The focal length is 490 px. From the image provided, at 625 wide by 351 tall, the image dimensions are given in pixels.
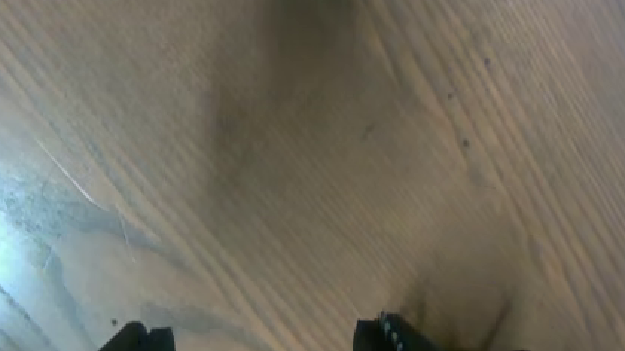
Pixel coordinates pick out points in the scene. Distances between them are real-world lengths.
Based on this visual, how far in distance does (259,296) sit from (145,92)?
0.463 feet

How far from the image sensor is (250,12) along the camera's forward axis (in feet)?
0.942

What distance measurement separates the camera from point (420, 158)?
0.342 metres

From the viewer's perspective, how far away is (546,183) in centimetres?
38.9

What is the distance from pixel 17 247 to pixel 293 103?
0.178 m

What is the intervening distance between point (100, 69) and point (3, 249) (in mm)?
110

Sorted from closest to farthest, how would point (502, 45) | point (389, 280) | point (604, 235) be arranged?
point (389, 280), point (502, 45), point (604, 235)

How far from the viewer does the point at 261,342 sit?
30.2 cm

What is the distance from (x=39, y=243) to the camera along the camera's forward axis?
0.810 ft

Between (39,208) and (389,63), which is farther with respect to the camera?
(389,63)

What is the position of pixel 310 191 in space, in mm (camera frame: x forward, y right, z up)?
(309, -2, -10)

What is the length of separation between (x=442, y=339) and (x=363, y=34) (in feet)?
0.725

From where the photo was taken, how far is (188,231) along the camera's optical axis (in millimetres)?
279

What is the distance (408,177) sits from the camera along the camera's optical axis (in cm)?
33.8

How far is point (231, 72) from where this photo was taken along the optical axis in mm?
284

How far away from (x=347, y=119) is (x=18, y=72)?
0.194m

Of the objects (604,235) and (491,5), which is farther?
(604,235)

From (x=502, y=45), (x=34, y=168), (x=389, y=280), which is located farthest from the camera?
(x=502, y=45)

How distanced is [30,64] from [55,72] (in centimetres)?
1.3

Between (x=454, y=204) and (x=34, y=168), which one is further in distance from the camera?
(x=454, y=204)

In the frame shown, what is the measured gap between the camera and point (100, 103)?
256 millimetres

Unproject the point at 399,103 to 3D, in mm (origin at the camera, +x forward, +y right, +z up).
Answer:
(332, 57, 49)

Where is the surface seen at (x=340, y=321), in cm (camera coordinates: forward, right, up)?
(32.3, 1.7, -9.7)
